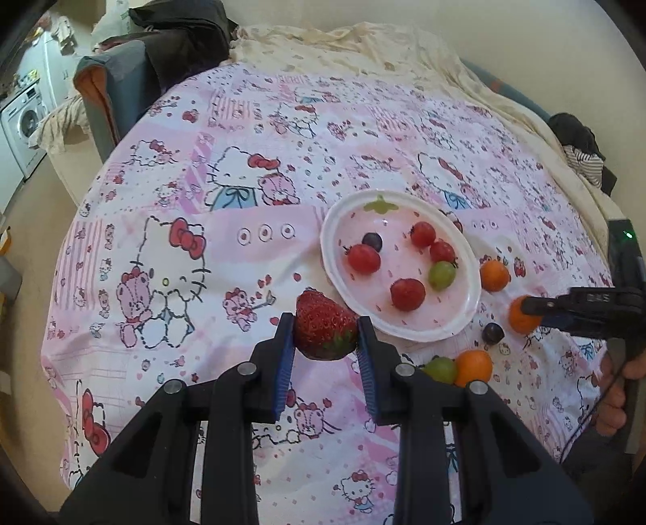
Prompt: Along the camera's viewing axis, how much farther is pixel [524, 363] than pixel [134, 383]? Tell me briefly.
Response: Around 85 millimetres, I think.

Prompt: Camera-to-pixel [355, 111] range? Tell me briefly.
Response: Estimated at 454 millimetres.

Prompt: how far apart pixel [296, 272] and pixel [338, 290]
Tell me briefly.
Response: Somewhere around 49 millimetres.

Prompt: How far is pixel [338, 290] from where the picture was taken? Tell me briefly.
Response: Close to 216 millimetres.

Prompt: At what distance from the camera does pixel [172, 386] appear? Tell me briefly.
Response: Pixel [172, 386] sits about 63 millimetres away.

Prompt: How far from the camera would you say pixel [319, 342] is? Tell me briefly.
Response: 104 millimetres from the camera.

Prompt: Please tell me the depth of pixel [296, 272] as seen from the camera. Tell me briefly.
Response: Looks like 240 millimetres.

